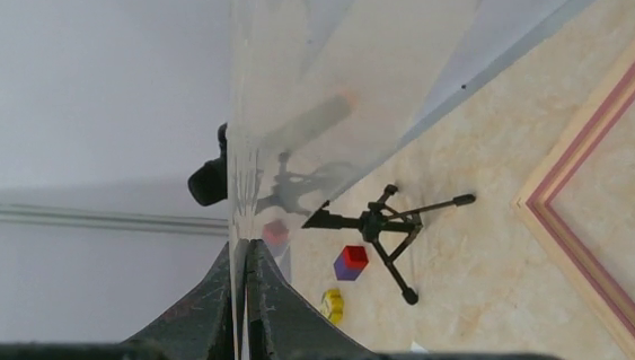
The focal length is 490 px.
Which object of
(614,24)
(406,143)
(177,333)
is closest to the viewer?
(177,333)

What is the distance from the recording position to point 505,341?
51.5cm

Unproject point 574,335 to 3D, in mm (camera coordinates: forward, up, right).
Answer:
(445, -134, 219)

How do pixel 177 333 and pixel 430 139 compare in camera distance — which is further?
pixel 430 139

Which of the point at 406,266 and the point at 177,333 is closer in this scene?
the point at 177,333

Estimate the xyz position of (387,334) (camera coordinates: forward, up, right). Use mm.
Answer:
(714, -221, 98)

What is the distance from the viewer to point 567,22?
484 mm

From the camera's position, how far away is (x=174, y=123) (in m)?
0.693

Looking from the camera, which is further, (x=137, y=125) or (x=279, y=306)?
(x=137, y=125)

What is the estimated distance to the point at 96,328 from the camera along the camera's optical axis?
953mm

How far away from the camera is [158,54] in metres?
0.546

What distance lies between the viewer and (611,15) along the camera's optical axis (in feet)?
1.455

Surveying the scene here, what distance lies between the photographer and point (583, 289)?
1.383 ft

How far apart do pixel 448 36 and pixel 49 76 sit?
18.47 inches

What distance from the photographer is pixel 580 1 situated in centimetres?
47.7

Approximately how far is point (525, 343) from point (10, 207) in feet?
3.108

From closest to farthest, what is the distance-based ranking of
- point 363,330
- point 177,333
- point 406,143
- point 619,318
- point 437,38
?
point 177,333
point 619,318
point 437,38
point 406,143
point 363,330

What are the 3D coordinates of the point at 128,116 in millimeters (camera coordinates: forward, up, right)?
(665, 90, -269)

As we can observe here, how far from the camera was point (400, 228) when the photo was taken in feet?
2.100

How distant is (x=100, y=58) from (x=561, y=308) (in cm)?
54.0

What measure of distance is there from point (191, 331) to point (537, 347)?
47.9cm

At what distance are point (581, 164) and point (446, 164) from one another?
0.193m

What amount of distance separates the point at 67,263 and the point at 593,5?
98.5 cm
